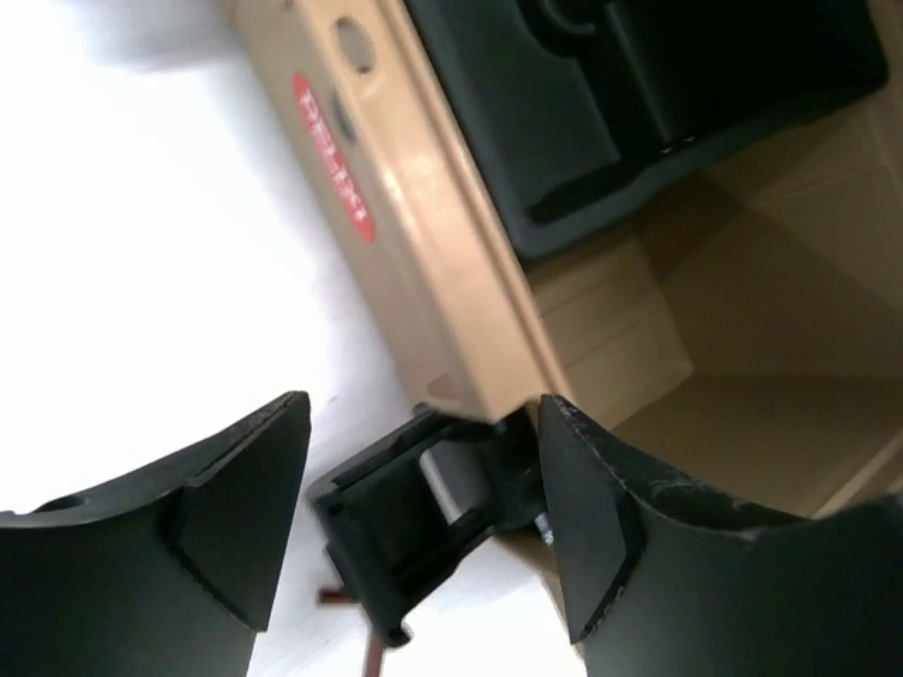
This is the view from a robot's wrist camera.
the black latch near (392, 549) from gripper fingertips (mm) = 56
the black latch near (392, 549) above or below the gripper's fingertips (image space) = below
